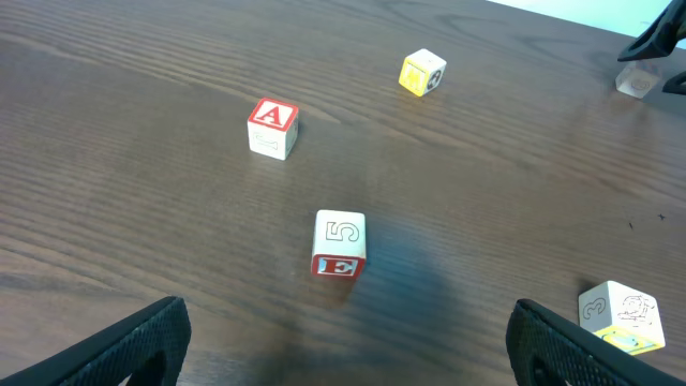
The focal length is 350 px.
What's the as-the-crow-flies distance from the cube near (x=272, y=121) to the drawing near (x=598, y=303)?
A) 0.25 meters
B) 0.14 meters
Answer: A) 0.25 meters
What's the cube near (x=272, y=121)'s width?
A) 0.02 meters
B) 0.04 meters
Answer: B) 0.04 meters
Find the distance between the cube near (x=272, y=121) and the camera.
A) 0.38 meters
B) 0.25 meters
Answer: B) 0.25 meters
